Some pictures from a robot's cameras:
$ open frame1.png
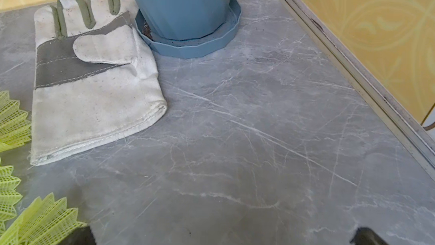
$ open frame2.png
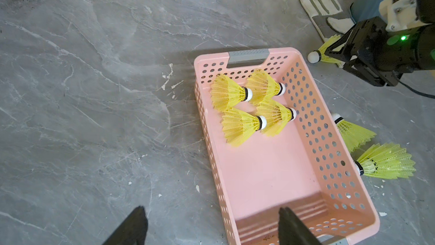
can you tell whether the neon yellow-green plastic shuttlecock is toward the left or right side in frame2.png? right
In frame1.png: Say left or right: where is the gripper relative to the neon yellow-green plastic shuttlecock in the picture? right
